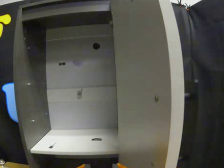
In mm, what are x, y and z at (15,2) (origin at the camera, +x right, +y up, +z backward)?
(-623, 649, -783)

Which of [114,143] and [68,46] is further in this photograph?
[68,46]

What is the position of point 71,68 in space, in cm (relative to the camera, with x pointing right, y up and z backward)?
(-19.4, 8.7, -74.4)

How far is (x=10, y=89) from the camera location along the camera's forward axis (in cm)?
78.0

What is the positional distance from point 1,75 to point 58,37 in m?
0.43

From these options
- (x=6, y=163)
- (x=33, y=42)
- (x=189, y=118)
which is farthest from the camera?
(x=189, y=118)

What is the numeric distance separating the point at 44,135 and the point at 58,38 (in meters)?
0.53

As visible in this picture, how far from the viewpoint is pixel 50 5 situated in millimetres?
471

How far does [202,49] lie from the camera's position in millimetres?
921

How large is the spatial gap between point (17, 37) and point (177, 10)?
1089mm

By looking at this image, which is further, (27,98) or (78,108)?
(78,108)

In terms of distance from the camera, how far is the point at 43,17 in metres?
0.48

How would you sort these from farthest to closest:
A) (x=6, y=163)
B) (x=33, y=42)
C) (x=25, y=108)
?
(x=6, y=163), (x=33, y=42), (x=25, y=108)

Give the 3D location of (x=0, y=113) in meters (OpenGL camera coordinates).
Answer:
(-0.661, -0.185, -0.760)

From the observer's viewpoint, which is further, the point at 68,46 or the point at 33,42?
the point at 68,46

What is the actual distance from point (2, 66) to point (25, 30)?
1.507 feet

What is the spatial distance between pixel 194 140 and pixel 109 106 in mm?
710

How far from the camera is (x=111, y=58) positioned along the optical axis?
0.76 meters

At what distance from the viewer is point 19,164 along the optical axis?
73.0cm

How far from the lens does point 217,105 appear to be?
31.56 inches

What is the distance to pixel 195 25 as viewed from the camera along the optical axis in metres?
0.95

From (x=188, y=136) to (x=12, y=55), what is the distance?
133.4cm

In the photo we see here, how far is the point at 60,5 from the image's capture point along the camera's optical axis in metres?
0.48
